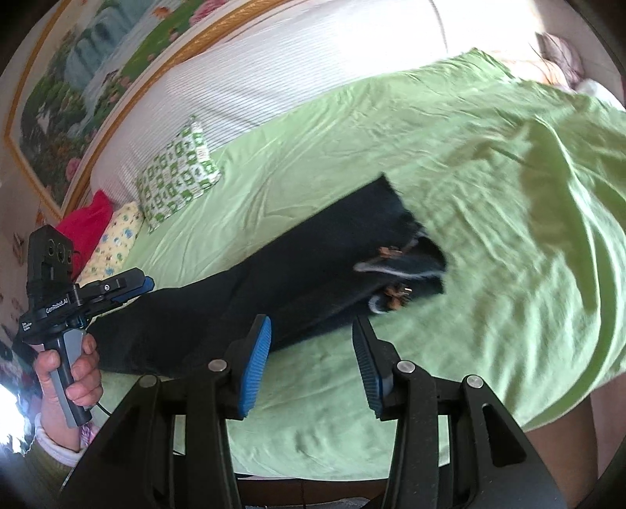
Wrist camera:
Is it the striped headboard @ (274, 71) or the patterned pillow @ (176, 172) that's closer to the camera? the striped headboard
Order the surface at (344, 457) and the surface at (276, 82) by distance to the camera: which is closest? the surface at (344, 457)
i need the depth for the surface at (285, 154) 495mm
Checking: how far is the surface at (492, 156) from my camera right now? 169mm
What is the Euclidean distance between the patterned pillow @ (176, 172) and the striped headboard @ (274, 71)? 407mm
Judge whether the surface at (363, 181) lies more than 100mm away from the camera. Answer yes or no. yes
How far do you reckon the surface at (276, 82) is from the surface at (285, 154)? 263mm
